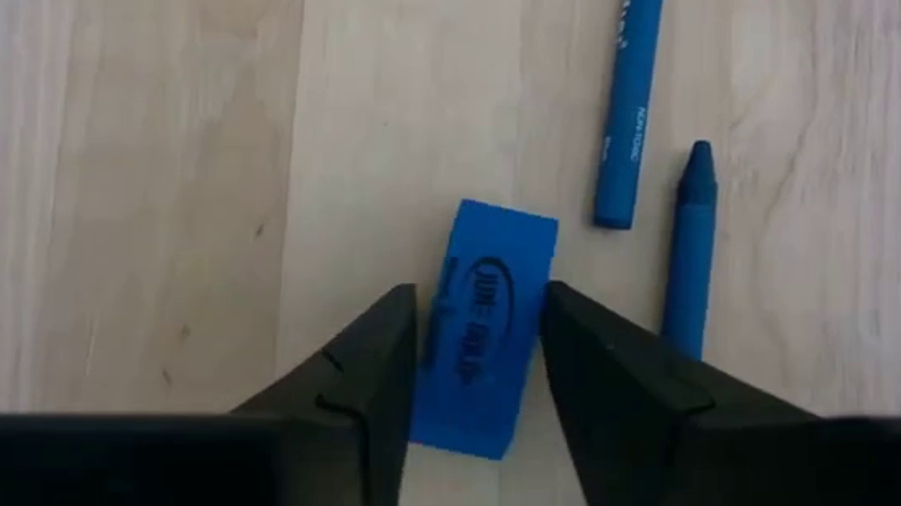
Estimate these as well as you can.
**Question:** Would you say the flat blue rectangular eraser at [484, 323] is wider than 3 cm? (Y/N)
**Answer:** N

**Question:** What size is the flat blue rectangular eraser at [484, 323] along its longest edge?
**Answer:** 4.2 cm

